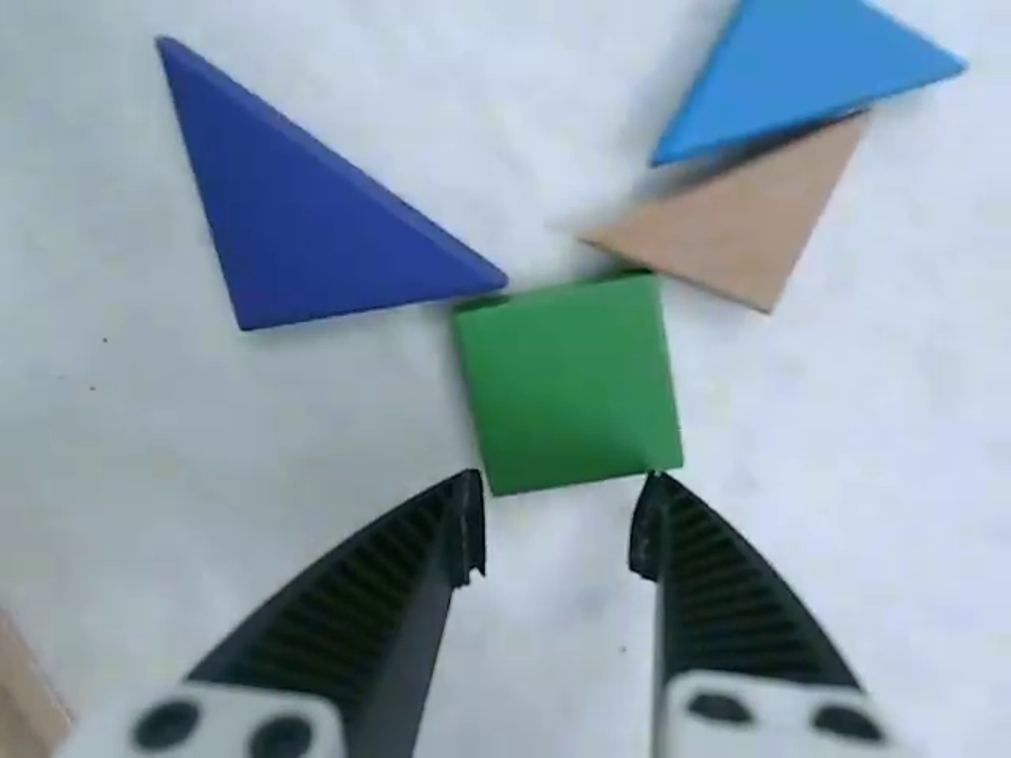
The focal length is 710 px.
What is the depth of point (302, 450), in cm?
13.9
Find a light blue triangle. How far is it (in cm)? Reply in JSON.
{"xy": [800, 71], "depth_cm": 10.2}
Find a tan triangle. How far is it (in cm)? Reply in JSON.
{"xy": [744, 220], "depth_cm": 11.1}
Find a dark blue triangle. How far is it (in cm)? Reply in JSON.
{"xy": [302, 204], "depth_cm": 11.5}
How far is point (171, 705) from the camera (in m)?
0.073
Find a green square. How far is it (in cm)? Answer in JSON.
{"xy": [569, 379], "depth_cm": 12.2}
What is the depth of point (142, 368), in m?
0.136
